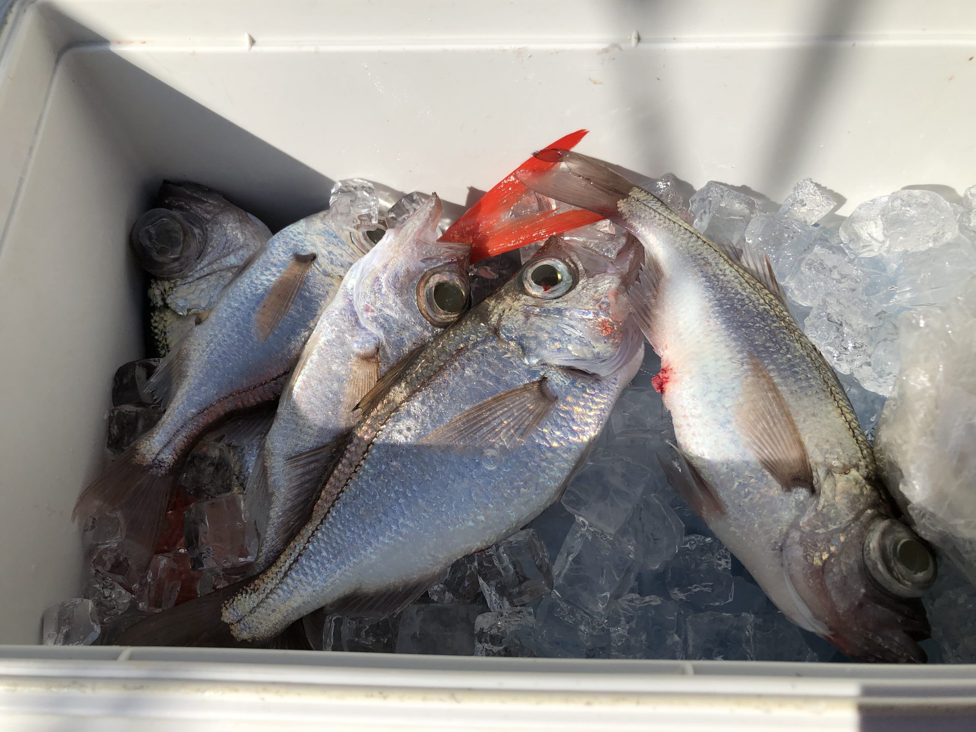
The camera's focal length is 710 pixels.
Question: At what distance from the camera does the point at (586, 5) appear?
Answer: 11.7 inches.

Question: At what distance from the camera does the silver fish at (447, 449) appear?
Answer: 11.4 inches.

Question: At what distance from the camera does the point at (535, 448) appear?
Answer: 11.6 inches.

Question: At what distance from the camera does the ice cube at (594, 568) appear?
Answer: 12.3 inches.

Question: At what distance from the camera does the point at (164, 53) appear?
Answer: 12.4 inches.

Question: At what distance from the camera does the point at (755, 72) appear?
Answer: 12.3 inches.

